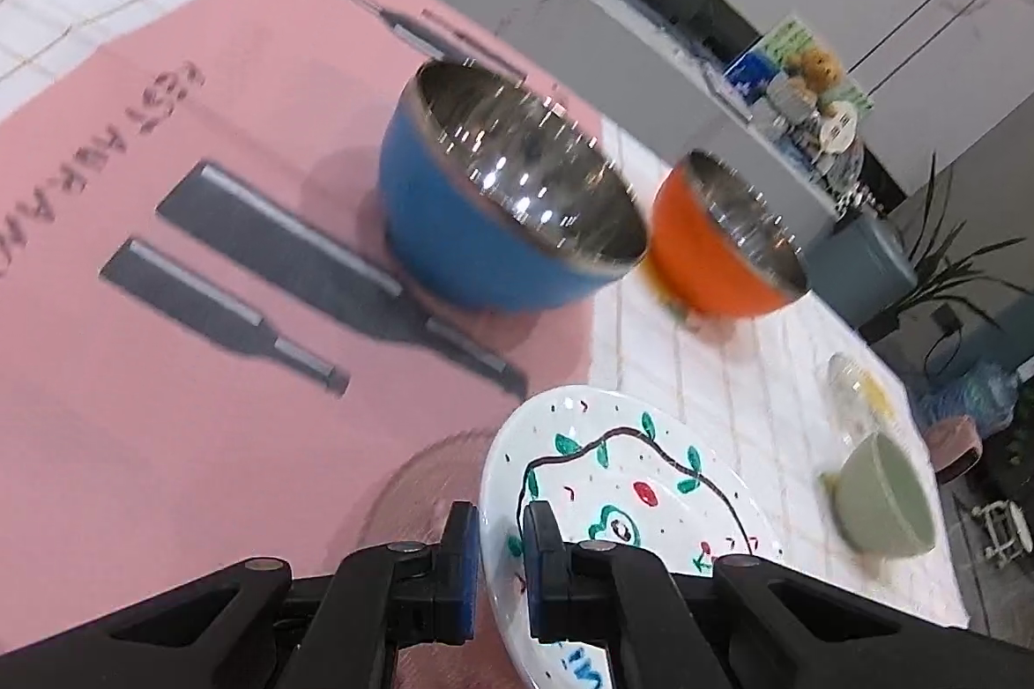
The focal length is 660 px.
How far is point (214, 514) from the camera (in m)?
0.179
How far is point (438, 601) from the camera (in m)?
0.095
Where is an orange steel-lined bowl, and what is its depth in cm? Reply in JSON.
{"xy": [718, 248], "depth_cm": 38.4}
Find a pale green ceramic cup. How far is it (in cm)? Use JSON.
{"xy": [881, 503], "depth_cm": 37.7}
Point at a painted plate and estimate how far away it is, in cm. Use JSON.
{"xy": [621, 471], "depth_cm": 20.4}
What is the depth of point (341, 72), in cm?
34.8
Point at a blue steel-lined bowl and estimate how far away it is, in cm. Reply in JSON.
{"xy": [469, 228], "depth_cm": 23.4}
